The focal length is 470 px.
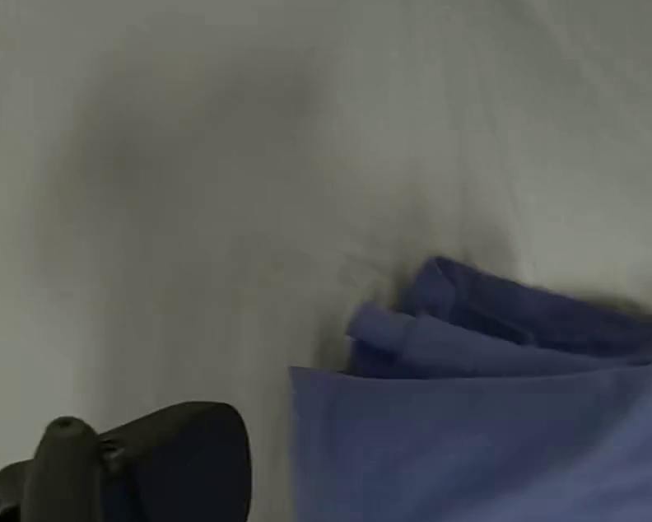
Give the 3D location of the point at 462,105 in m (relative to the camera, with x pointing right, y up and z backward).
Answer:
(0.062, 0.074, -0.206)

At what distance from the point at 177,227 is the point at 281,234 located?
0.042 meters

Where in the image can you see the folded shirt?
(525, 517)

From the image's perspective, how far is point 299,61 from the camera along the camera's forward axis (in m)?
0.203

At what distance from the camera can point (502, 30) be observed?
0.218 metres

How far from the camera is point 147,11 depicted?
0.660ft

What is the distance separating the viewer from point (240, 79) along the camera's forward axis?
19.9 centimetres

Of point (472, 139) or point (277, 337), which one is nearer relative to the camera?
point (277, 337)

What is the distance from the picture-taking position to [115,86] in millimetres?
192

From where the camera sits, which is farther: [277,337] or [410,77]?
[410,77]

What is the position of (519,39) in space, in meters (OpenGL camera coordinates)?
(0.100, 0.121, -0.218)

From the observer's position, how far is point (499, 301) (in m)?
0.186

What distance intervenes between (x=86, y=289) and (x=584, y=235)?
218 millimetres

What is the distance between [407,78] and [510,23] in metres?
0.078

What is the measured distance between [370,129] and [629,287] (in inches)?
5.77

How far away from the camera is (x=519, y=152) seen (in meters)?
0.204

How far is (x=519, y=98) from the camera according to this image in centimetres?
21.0
